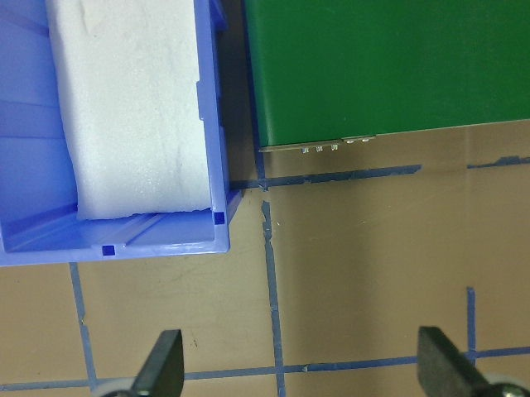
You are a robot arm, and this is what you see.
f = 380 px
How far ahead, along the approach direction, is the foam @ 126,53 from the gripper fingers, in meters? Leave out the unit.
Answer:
0.259
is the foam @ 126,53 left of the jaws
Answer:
Yes.
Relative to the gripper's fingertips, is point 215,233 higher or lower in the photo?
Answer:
Higher.
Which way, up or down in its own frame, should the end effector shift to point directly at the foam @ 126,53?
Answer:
up
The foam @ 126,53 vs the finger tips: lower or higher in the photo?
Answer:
Higher.
